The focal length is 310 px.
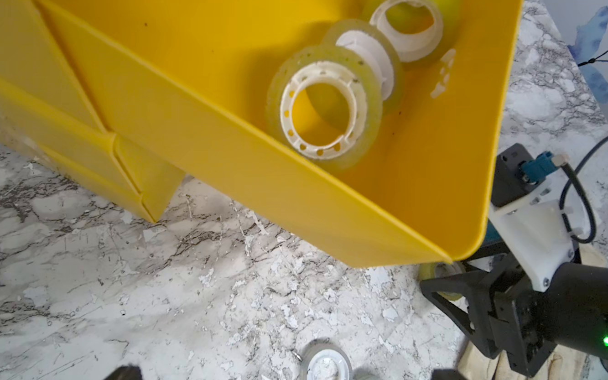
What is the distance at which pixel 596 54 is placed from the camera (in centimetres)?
55.9

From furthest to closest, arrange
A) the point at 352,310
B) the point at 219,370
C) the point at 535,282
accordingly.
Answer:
1. the point at 352,310
2. the point at 219,370
3. the point at 535,282

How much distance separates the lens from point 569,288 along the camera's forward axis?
208 mm

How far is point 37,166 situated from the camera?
23.9cm

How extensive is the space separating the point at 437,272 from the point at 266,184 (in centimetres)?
27.4

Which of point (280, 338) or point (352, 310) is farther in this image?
point (352, 310)

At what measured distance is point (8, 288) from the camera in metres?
0.211

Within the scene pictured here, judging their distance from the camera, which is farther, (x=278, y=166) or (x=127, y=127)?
(x=127, y=127)

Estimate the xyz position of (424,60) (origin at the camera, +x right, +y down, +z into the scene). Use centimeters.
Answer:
(6.2, -6.2, 16.9)

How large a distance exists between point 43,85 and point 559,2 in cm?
76.5

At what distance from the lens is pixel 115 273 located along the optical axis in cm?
23.6

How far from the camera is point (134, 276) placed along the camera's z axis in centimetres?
24.0

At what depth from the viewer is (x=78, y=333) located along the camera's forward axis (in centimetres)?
21.6

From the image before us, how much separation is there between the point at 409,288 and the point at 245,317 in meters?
0.170

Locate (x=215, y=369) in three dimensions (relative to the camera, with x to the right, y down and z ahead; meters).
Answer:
(-0.073, 0.138, 0.240)

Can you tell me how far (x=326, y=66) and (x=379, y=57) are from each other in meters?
0.045

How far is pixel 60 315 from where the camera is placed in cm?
21.6

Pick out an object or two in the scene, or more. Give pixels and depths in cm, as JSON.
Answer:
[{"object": "open yellow drawer", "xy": [316, 195], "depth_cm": 9.2}]
